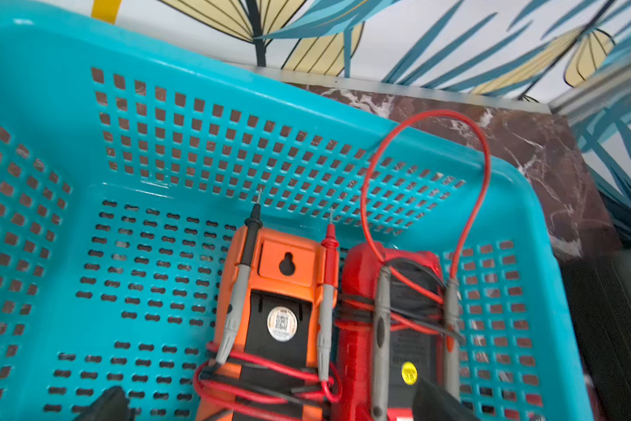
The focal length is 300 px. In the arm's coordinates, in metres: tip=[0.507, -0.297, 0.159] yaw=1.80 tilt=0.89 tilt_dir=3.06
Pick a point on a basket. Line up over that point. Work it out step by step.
Basket: pixel (9, 65)
Going straight down, the gripper lands at: (220, 374)
Error right in the picture ≈ -0.116 m
Error up in the picture ≈ 0.131 m
Picture right, in the arm's axes = (cos(yaw), sin(yaw)) = (cos(1.80), sin(1.80)) = (-0.227, 0.974)
Picture up, in the arm's axes = (-sin(yaw), cos(yaw)) = (-0.974, -0.227)
Move = error right × picture right + error up × picture up = -0.116 × (-0.227, 0.974) + 0.131 × (-0.974, -0.227) = (-0.101, -0.143) m
Target = tip + move = (0.507, -0.297) + (-0.101, -0.143) = (0.406, -0.440) m
Distance to move = √((-0.101)² + (-0.143)²) = 0.175 m
Lined up to begin with (within 0.02 m)? 0.175 ≥ 0.02, so no
